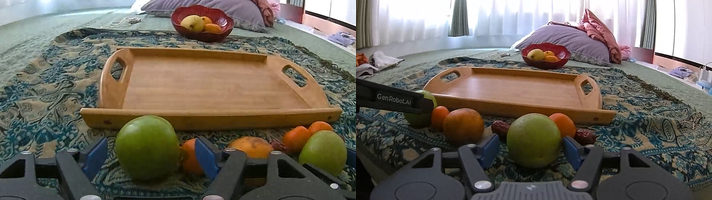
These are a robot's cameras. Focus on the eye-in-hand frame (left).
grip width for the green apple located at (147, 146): 5.3 centimetres
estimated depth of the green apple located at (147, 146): 15.6 centimetres
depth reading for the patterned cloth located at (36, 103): 27.6 centimetres
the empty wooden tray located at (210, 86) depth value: 32.3 centimetres
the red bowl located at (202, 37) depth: 60.9 centimetres
